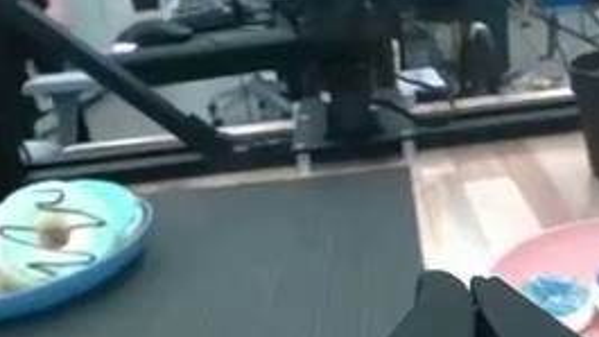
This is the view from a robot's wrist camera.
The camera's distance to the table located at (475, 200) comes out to 61.0 cm.
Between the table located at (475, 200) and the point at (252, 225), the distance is 19.1 cm.
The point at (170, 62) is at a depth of 115.0 cm.
